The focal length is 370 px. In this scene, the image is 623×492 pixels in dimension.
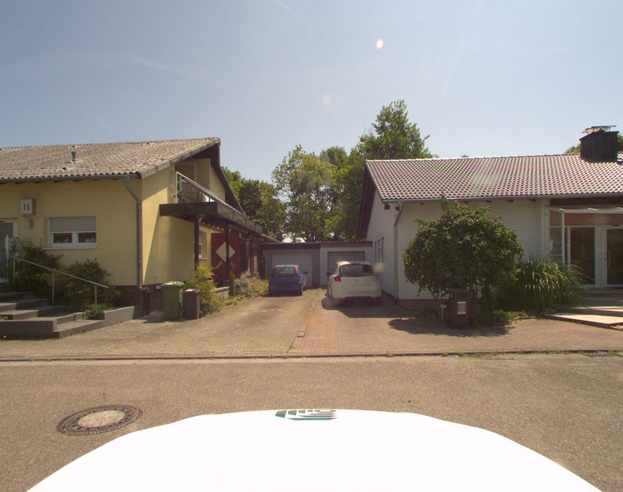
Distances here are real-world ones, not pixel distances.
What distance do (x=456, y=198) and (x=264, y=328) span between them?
7.49 m

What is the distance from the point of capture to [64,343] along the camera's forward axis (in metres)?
7.16

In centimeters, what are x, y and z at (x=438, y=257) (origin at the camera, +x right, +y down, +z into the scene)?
(305, 30, 912)

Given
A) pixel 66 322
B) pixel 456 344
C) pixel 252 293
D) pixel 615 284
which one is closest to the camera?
pixel 456 344

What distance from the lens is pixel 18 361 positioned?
6070 millimetres

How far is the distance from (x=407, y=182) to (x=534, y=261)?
16.6 ft

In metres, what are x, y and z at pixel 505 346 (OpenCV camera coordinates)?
(3.56, 1.84, 6.88)

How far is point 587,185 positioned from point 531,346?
8.70 metres

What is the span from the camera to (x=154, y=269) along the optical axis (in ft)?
38.4

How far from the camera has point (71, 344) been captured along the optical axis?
712 centimetres

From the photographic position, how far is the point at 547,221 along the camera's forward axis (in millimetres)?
12418

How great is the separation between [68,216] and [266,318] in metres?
6.84

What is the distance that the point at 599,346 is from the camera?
689 cm

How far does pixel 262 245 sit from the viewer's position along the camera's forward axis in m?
22.6

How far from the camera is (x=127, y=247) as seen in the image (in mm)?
11081

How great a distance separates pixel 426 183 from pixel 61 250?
40.7 ft

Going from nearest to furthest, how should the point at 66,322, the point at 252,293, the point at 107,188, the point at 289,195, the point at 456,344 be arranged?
the point at 456,344 → the point at 66,322 → the point at 107,188 → the point at 252,293 → the point at 289,195

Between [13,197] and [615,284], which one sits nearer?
[13,197]

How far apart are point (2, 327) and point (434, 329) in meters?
9.40

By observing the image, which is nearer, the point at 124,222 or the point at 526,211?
the point at 124,222

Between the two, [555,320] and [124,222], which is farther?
[124,222]

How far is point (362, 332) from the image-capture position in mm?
8324

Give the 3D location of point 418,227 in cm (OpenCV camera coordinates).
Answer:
(294, -48, 1049)
